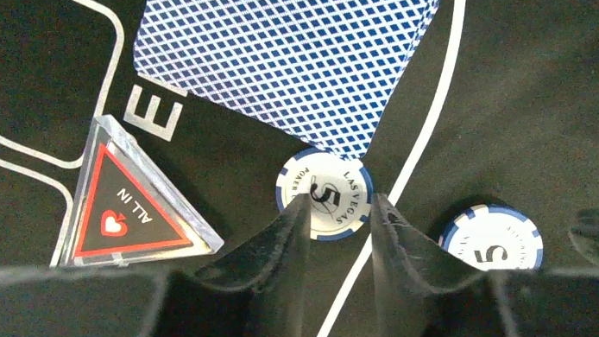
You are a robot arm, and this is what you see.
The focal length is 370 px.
Sweeping right in the camera image, does the gripper travel away from or toward the blue-white chip located at [490, 236]?
Answer:
toward
Which would a vertical shutter slit moving right-to-left across the frame expose first, the blue-white chip located at [490, 236] or the triangle marker located at [137, 224]?
Answer:
the blue-white chip
